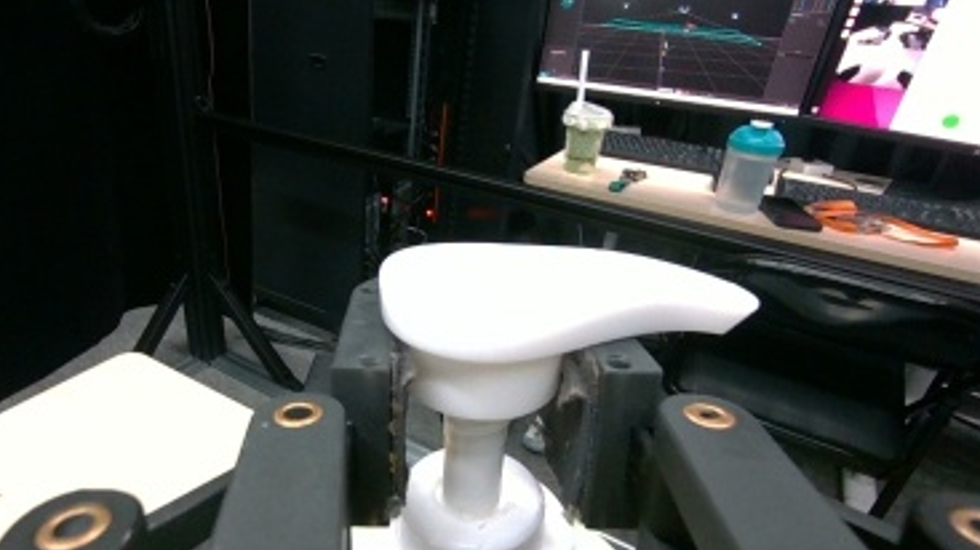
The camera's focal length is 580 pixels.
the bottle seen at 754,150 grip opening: 8.4 cm.
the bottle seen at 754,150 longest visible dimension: 16.0 cm.
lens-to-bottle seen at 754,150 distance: 99.7 cm.
